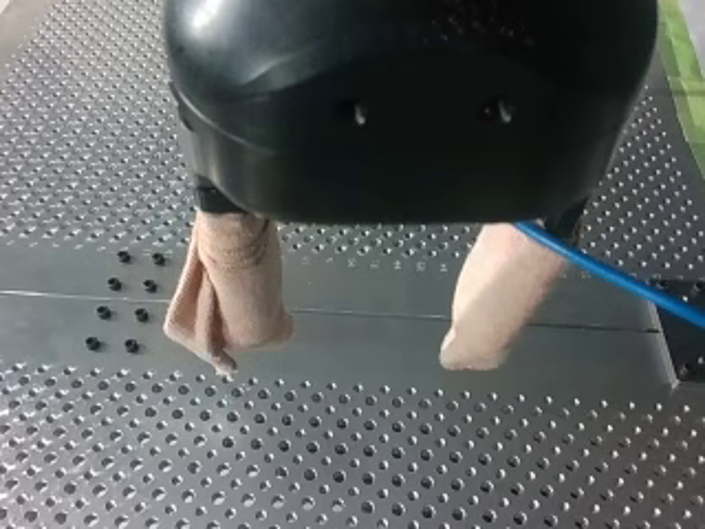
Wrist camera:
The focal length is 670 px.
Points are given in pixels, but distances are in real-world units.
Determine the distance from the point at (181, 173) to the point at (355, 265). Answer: Roughly 20.4cm.
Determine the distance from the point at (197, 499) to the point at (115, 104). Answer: Roughly 45.3cm.
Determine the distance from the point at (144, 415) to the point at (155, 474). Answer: Roughly 4.8cm.
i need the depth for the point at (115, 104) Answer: It's roughly 71.6cm from the lens.
